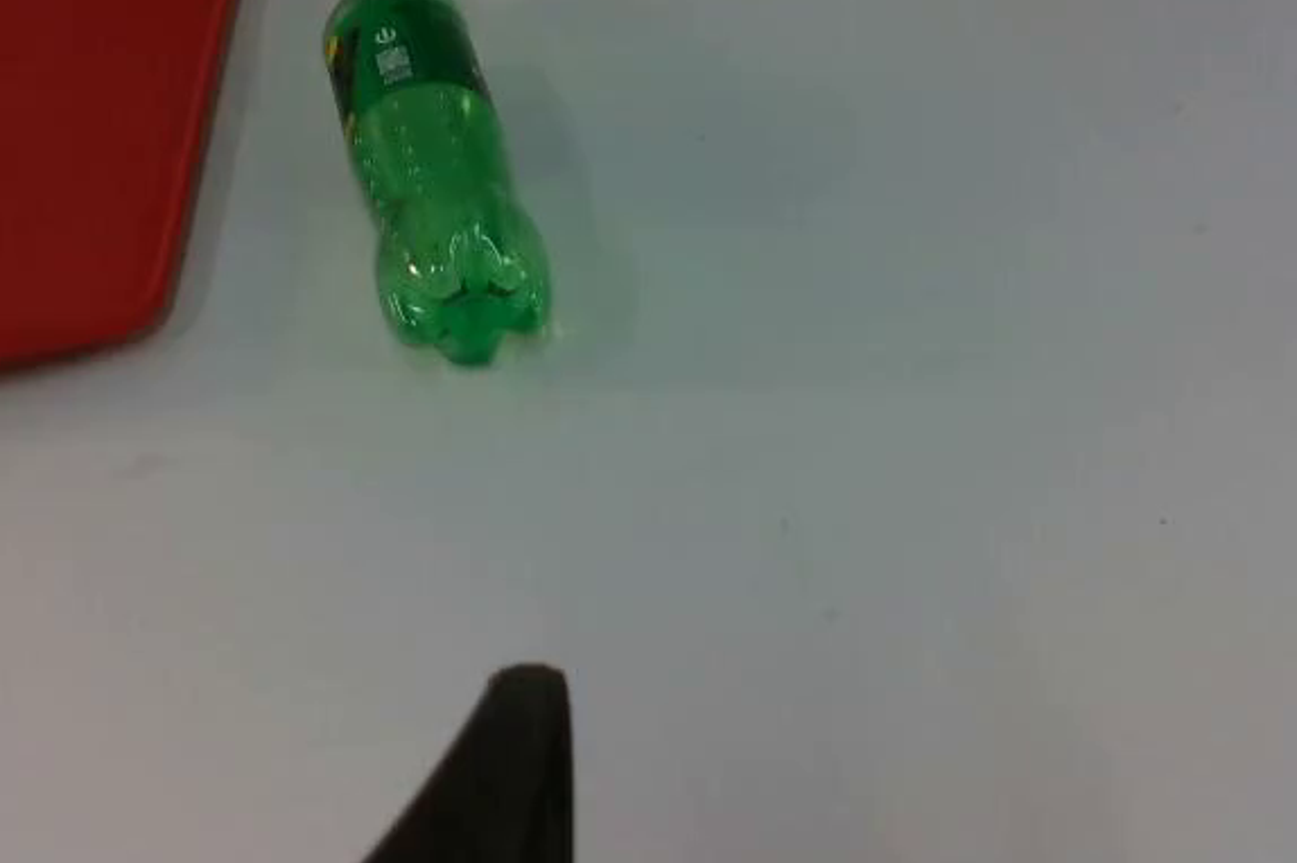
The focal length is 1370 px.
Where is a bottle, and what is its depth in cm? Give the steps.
Pixel: (459, 254)
Endpoints: (353, 157), (498, 124)
Span in pixels = √((498 − 353)² + (157 − 124)²) = 149 px
Physical span ≈ 5.6 cm
Depth = focal length × physical span ÷ span in pixels = 1370 × 5.6 ÷ 149 = 51.5 cm
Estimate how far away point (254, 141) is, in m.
0.586
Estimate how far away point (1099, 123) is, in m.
0.586
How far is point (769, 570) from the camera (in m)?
0.448
